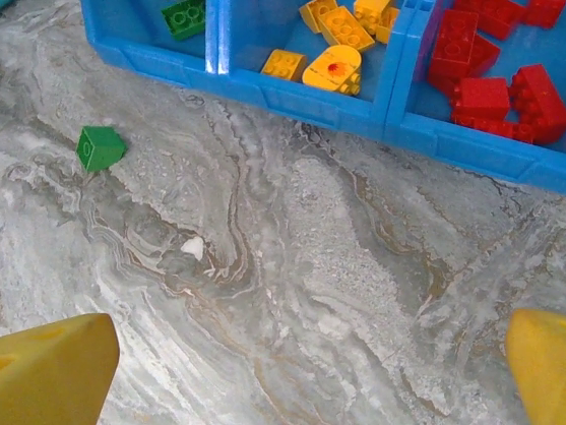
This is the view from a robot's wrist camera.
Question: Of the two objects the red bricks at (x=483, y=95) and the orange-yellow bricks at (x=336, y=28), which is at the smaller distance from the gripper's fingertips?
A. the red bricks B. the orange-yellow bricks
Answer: A

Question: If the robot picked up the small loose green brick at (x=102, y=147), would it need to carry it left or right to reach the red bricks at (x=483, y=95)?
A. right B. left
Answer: A

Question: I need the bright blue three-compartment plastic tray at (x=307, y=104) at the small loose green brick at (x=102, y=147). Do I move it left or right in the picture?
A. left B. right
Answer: A

